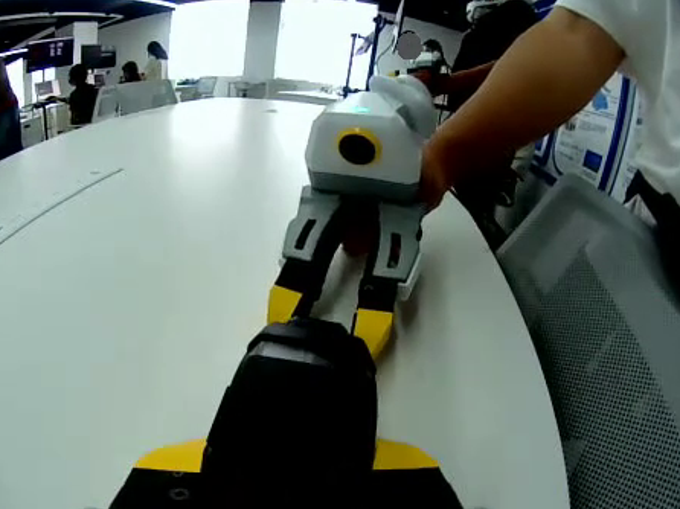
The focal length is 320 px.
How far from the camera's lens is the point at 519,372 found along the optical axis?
0.701 feet

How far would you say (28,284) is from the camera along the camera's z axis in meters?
0.18

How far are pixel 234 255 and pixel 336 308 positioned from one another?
0.10 meters

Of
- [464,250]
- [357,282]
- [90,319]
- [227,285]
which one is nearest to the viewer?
[90,319]

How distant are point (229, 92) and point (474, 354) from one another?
5.96 meters

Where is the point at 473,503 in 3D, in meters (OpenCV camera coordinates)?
(0.077, 0.127, 0.122)

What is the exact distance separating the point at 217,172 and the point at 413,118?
353mm

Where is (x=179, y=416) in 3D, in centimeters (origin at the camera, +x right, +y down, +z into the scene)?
(-8.2, 8.3, 13.5)

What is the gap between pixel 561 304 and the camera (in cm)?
26.0

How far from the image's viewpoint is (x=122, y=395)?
0.13 meters

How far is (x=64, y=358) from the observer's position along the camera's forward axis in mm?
139

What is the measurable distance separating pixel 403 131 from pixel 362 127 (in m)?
0.03

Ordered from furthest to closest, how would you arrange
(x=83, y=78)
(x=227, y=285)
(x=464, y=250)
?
(x=83, y=78) → (x=464, y=250) → (x=227, y=285)

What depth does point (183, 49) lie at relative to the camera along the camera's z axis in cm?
472.1

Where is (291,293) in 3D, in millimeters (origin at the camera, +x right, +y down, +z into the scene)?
(-29, 24, 194)

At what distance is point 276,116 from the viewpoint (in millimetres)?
1075

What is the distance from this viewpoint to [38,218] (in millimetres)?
272

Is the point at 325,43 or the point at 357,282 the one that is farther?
the point at 325,43

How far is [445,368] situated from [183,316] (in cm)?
18.5

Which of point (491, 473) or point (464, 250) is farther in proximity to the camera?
point (464, 250)

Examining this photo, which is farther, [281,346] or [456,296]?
[456,296]

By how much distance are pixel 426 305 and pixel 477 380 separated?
0.08 meters

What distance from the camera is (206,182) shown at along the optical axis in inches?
16.30
